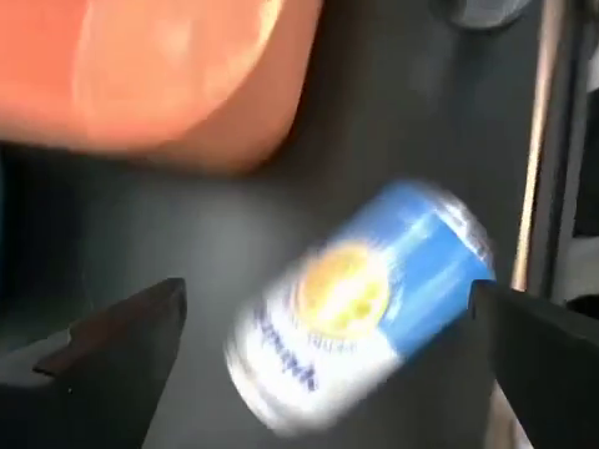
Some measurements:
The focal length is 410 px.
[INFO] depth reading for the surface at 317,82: 22.8 centimeters.
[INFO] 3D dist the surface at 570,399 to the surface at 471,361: 14.9 centimeters.
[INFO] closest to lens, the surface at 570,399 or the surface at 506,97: The surface at 570,399.
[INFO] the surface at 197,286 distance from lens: 22.7 centimeters.
